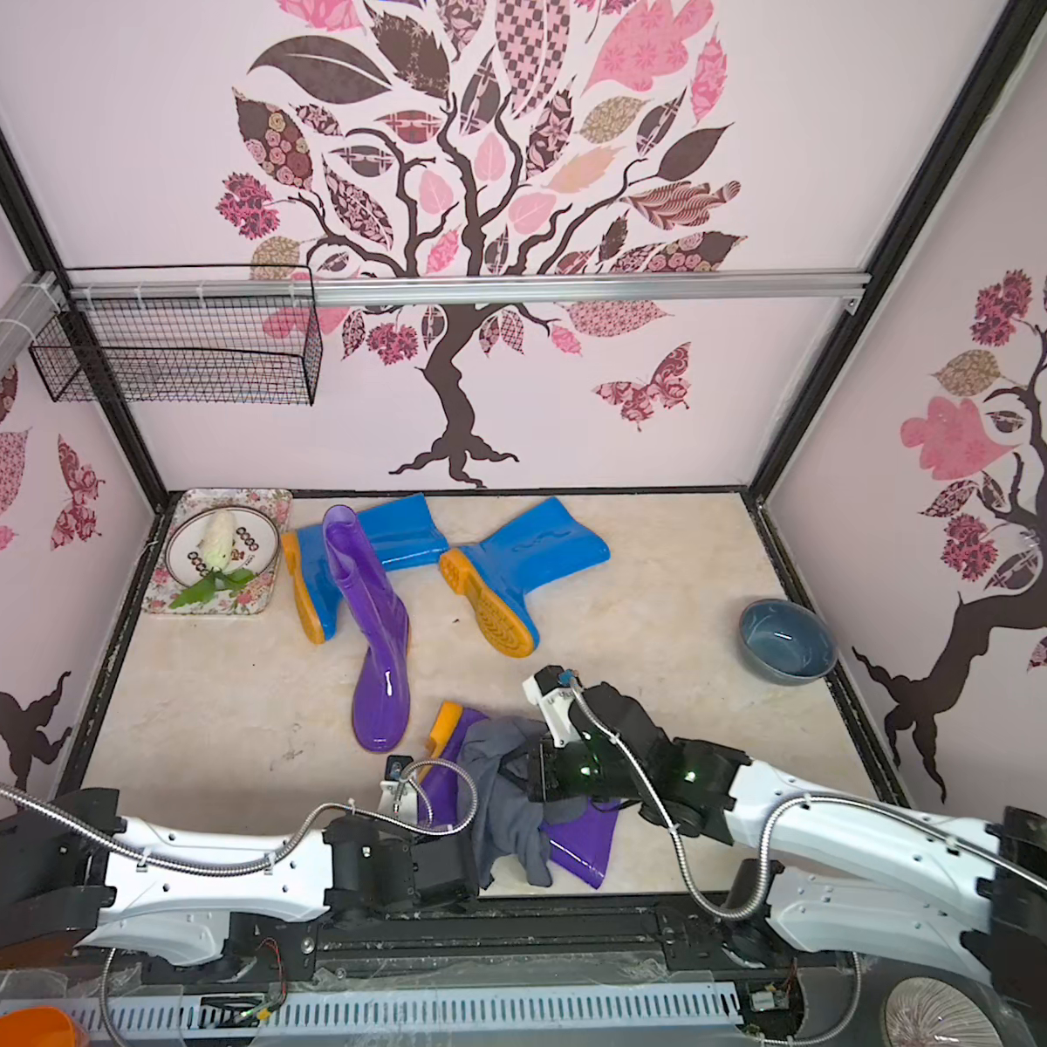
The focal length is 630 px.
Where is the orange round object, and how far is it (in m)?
(39, 1026), 0.644 m
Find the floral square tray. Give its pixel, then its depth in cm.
(218, 552), 108.3 cm
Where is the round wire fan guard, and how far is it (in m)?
(927, 1010), 0.690 m
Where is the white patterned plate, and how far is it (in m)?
(256, 543), 1.139 m
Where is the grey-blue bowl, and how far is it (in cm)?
(782, 642), 100.5 cm
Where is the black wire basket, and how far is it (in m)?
(194, 326), 0.948 m
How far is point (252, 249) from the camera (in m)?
0.913
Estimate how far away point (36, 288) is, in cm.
85.6
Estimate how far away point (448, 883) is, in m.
0.593
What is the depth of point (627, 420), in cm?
117.9
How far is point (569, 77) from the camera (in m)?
0.758
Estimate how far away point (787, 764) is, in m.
0.898
